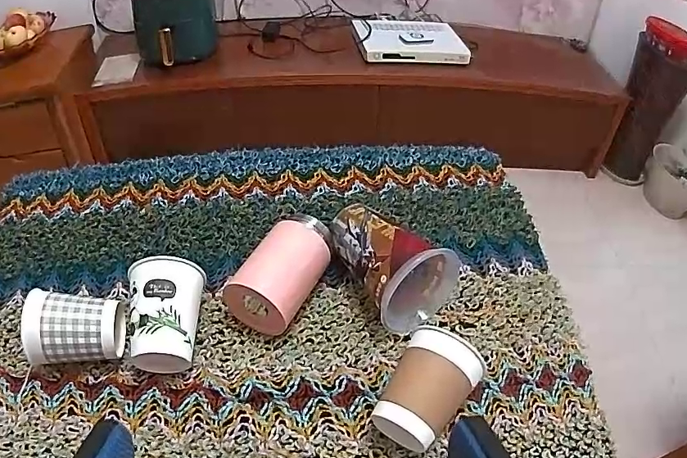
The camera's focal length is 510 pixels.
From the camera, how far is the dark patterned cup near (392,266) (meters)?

0.422

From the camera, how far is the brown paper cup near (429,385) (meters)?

0.371

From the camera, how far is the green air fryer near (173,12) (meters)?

1.182

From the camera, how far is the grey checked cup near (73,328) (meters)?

0.406

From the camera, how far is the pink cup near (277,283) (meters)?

0.430

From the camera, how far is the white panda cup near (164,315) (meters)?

0.411

